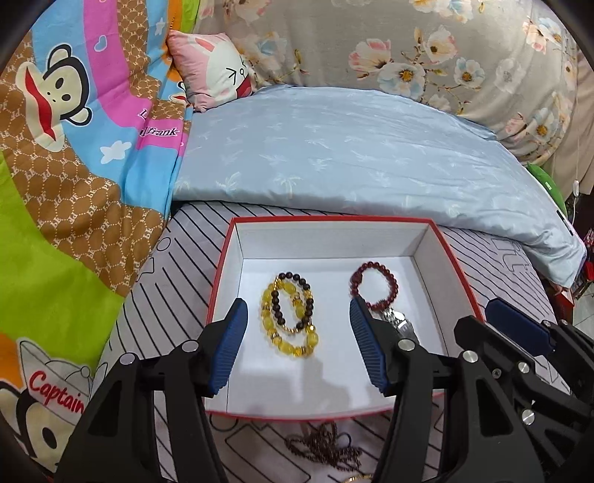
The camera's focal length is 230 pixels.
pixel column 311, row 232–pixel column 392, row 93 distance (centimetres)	97
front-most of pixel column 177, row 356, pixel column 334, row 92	pixel column 177, row 356
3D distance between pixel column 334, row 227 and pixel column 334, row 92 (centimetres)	83
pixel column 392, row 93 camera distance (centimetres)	81
